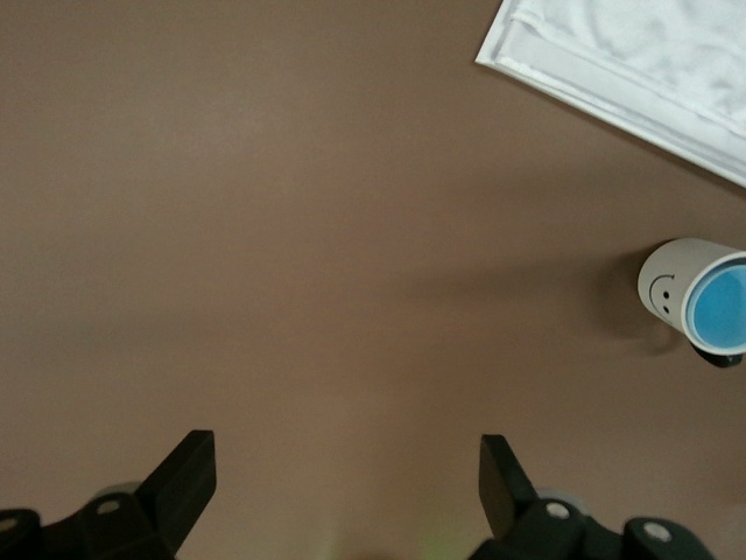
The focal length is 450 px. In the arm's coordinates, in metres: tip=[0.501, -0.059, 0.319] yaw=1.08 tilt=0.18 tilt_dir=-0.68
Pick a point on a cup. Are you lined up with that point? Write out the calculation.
Cup: pixel (692, 279)
Where the gripper would land: (377, 263)
Error right in the image ~ 0.279 m
Error up in the image ~ 0.000 m
Image right, in the arm's axes = (cos(yaw), sin(yaw)) = (cos(1.08), sin(1.08)) = (0.471, 0.882)
Image up, in the arm's axes = (-sin(yaw), cos(yaw)) = (-0.882, 0.471)
Move = error right * image right + error up * image up = 0.279 * (0.471, 0.882) + 0.000 * (-0.882, 0.471) = (0.131, 0.246) m
Goal = tip + move = (0.501, -0.059) + (0.131, 0.246) = (0.632, 0.187) m
Length of the move = sqrt(0.131**2 + 0.246**2) = 0.279 m
Lined up (within 0.02 m)? 0.279 >= 0.02, so no
